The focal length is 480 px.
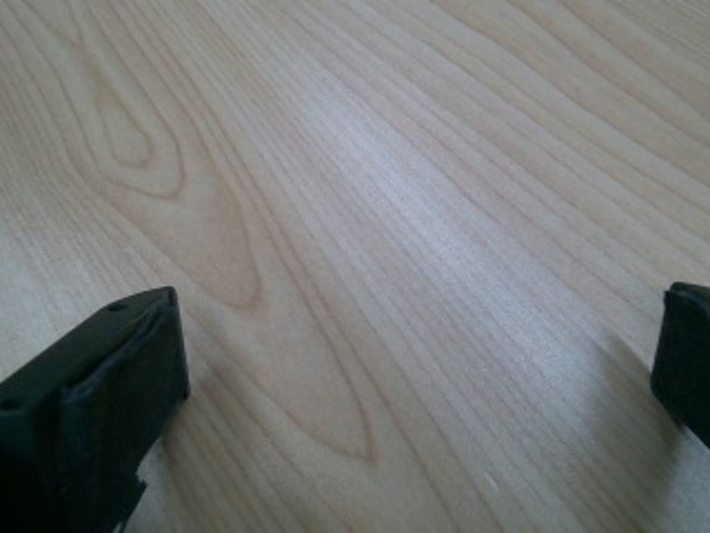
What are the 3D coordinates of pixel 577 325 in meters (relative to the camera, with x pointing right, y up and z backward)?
(0.047, -0.012, -0.100)

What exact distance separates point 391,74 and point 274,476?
106mm

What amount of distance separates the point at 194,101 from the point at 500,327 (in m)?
0.100

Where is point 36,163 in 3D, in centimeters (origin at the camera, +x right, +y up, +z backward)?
(-8.0, 2.6, -12.5)

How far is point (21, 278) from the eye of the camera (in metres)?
0.110

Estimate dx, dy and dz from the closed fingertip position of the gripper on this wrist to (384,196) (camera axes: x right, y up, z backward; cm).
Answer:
(-0.6, 2.3, -0.5)

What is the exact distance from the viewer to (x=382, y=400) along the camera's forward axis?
9.5cm

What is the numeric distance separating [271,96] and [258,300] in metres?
0.060

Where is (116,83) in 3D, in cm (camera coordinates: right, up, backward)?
(-6.6, 5.1, -13.7)

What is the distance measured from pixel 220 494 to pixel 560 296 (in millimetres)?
79

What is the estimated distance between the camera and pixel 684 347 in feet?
0.245

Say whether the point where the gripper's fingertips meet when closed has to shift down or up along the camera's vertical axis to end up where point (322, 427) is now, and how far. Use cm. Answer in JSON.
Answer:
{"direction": "down", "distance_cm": 2.4}

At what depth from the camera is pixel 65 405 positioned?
54 millimetres

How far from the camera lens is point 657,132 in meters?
0.123

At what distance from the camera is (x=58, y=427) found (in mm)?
54

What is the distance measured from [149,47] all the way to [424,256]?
0.104 metres

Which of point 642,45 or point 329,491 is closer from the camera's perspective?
point 329,491

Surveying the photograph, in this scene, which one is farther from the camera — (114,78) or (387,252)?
(114,78)

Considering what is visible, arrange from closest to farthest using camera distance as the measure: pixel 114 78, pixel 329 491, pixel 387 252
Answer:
1. pixel 329 491
2. pixel 387 252
3. pixel 114 78

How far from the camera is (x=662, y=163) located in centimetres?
11.9

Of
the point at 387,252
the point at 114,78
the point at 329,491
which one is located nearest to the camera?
the point at 329,491

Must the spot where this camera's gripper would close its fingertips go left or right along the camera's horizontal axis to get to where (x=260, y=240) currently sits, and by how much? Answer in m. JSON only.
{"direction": "left", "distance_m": 0.035}

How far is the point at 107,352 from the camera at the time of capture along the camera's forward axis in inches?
2.46

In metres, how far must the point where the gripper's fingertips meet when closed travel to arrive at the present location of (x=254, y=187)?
0.046

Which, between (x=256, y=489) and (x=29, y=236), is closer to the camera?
(x=256, y=489)

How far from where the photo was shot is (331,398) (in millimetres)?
95

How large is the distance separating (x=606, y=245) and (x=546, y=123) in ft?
0.124
